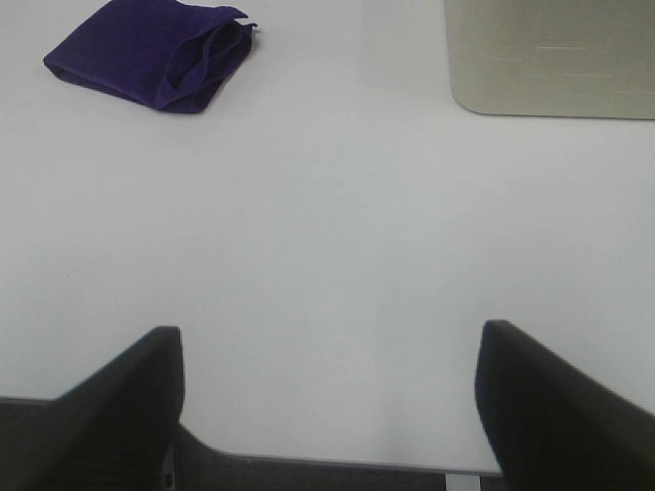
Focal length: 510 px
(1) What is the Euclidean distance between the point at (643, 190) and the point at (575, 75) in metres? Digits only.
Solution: 0.100
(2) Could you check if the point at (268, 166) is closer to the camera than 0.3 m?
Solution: No
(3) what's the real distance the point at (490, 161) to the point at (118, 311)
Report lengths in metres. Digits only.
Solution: 0.304
